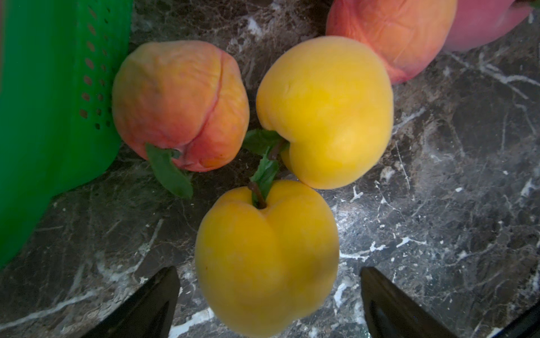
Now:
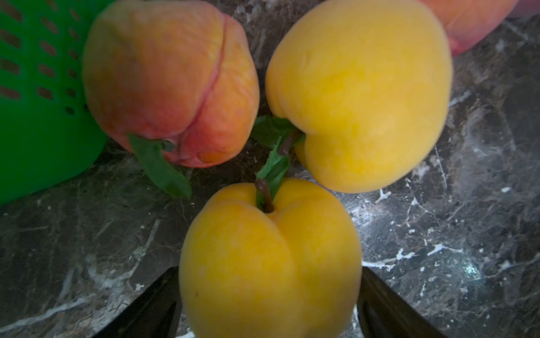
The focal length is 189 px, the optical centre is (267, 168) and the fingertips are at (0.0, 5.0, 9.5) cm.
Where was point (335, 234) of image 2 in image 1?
[316, 225]
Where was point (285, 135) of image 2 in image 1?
[273, 144]
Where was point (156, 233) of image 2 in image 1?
[159, 230]
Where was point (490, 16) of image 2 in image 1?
[423, 54]
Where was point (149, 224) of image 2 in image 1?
[153, 223]
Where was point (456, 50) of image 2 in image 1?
[404, 77]
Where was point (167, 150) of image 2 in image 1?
[175, 157]
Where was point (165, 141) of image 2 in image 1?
[174, 150]
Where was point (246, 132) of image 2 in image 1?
[239, 143]
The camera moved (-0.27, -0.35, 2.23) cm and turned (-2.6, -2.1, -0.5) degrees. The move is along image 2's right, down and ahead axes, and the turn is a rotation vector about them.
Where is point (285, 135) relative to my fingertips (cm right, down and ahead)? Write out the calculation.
In image 1: (273, 144)
Lens distortion: small
Without the rotation = (273, 144) rotated by (2.6, 2.1, 0.5) degrees = (280, 135)
Shift in x = 280 - 285 = -5 px, too small to triangulate
Depth: about 9.5 cm
Right of the camera = (x - centre x) * depth / focal length = (285 - 267) * 9.5 / 189 = 0.9 cm
Down from the camera = (y - centre y) * depth / focal length = (135 - 168) * 9.5 / 189 = -1.7 cm
Offset = (right, down, depth) - fingertips = (0.9, -1.7, 9.5) - (0.0, 5.0, 9.5) = (0.9, -6.7, 0.0) cm
Between the fingers? no
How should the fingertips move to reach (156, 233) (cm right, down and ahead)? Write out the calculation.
In image 1: (159, 230)
Lens distortion: small
Without the rotation = (159, 230) rotated by (2.6, 2.1, 0.5) degrees = (169, 219)
Shift in y = 219 - 233 = -14 px
Pixels from centre = 219 - 168 = 51 px
Depth = (focal length * move down - pixels from centre * move ahead) / shift = (189 * (-0.35) - 51 * 2.23) / (-14) = (-66.15 - 113.73) / (-14) = -179.88 / (-14) = 12.8 cm
Right of the camera: about -7.5 cm
Down from the camera: about 4.1 cm
Offset = (right, down, depth) - fingertips = (-7.5, 4.1, 12.8) - (0.0, 5.0, 9.5) = (-7.5, -0.9, 3.3) cm
Between the fingers? no
